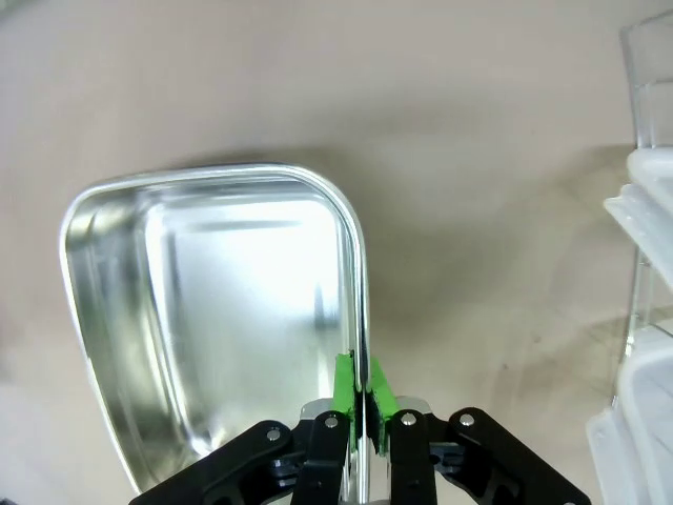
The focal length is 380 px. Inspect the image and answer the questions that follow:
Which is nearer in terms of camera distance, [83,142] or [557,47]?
[557,47]

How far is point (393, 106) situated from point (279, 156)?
6.5cm

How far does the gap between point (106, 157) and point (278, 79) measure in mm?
118

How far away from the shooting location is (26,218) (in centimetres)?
21.8

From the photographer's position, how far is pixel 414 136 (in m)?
0.19

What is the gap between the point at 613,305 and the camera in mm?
201

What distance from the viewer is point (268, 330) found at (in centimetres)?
19.6

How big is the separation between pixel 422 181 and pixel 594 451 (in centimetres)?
16.9

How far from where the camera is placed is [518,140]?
181 mm

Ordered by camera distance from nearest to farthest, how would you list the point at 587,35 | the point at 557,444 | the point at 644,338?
1. the point at 587,35
2. the point at 644,338
3. the point at 557,444

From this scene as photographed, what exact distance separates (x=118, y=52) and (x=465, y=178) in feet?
0.72

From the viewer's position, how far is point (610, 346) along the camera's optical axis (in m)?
0.21

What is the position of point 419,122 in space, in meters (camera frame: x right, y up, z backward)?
(0.042, 0.072, -0.184)

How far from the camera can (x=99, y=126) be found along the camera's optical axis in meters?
0.20

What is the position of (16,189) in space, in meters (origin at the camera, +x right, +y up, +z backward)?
(-0.245, 0.055, -0.212)

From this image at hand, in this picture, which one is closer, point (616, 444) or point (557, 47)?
point (616, 444)

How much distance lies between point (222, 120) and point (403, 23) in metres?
0.11

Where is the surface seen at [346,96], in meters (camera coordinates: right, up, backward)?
(0.005, 0.085, -0.183)

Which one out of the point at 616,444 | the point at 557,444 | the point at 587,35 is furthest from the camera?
the point at 557,444

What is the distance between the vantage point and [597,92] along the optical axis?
6.60 inches

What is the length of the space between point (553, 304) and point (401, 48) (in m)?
0.17

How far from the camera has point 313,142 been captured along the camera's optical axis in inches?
7.52

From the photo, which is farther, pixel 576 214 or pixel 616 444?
pixel 576 214
